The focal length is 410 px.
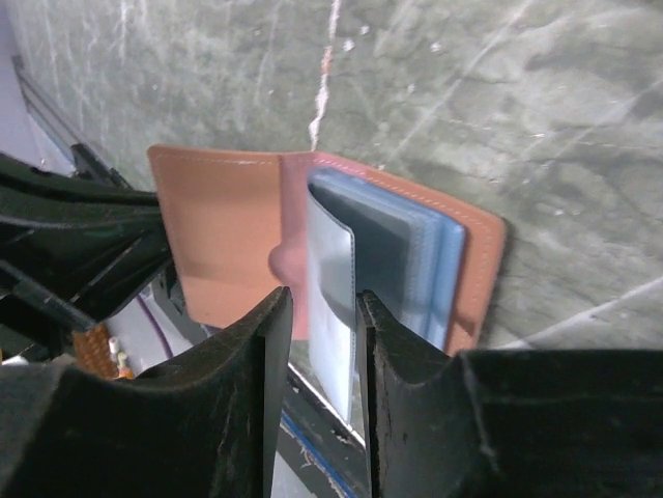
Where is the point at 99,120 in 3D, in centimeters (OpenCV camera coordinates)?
(-21.8, -11.4, 36.8)

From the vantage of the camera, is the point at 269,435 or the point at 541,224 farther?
the point at 541,224

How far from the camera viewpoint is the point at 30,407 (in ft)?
0.103

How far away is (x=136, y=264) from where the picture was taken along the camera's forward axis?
8.27 inches

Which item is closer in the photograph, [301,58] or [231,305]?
[301,58]

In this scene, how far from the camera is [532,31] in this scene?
4.06 inches

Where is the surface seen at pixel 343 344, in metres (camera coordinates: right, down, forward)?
(0.002, 0.041, 0.168)

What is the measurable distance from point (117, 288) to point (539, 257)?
196mm

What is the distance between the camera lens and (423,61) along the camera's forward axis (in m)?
0.127

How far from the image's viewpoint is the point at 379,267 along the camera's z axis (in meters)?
0.158

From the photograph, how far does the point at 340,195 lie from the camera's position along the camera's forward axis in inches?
6.50

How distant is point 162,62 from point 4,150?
0.478 m

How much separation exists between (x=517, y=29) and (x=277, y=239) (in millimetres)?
123

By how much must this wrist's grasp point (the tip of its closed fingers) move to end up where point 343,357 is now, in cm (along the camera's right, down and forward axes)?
(0.5, 3.0, 2.1)

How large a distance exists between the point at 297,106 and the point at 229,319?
11.6 centimetres

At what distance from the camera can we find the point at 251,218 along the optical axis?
0.183m

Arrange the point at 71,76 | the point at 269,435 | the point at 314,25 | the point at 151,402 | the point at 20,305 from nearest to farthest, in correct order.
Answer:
the point at 151,402 → the point at 269,435 → the point at 314,25 → the point at 20,305 → the point at 71,76

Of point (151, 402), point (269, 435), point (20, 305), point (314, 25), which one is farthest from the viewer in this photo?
point (20, 305)

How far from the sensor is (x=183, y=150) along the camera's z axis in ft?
0.561

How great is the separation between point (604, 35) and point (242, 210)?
0.141 metres

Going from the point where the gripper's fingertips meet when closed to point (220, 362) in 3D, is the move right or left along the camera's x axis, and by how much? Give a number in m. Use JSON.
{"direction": "left", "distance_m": 0.020}

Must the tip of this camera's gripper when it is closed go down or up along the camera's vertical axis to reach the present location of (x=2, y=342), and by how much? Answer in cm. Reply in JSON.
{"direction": "down", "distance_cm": 2.4}

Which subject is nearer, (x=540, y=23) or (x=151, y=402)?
(x=151, y=402)

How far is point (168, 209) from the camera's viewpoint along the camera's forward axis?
0.188m

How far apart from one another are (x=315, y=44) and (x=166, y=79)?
0.138 m

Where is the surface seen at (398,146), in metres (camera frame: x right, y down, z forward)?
(0.021, -0.035, 0.146)

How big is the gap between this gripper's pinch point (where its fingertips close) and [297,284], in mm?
55
